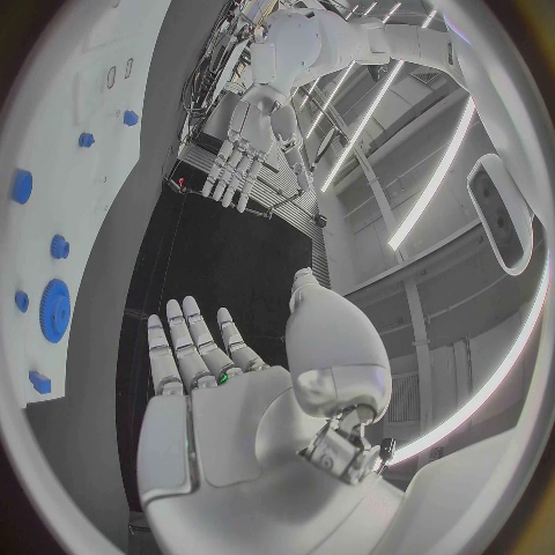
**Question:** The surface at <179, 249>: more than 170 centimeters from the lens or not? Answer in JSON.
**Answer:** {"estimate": false}

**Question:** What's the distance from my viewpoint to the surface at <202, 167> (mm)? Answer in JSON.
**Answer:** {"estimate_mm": 990}

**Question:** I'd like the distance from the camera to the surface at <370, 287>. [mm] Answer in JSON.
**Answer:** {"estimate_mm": 1817}

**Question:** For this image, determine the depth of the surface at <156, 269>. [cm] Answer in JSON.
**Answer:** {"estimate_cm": 70.2}

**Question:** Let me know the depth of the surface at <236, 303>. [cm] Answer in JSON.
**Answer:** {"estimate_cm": 96.8}

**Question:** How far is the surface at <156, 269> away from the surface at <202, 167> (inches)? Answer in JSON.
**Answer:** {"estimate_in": 27.7}

